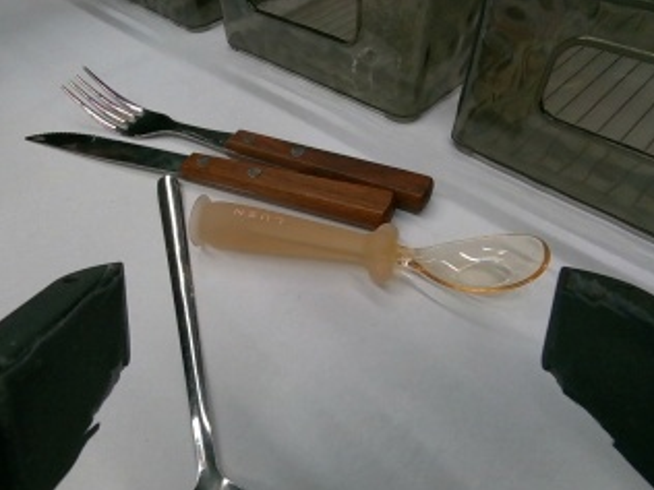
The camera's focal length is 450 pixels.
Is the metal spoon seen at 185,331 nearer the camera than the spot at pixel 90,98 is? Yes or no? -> Yes
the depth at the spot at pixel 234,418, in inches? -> Roughly 5.3 in.
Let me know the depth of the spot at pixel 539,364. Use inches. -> Roughly 5.7 in from the viewpoint.
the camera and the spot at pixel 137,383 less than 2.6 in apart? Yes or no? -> No
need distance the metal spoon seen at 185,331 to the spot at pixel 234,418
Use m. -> Just about 0.037 m.
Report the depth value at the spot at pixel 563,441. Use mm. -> It's roughly 131 mm from the lens.
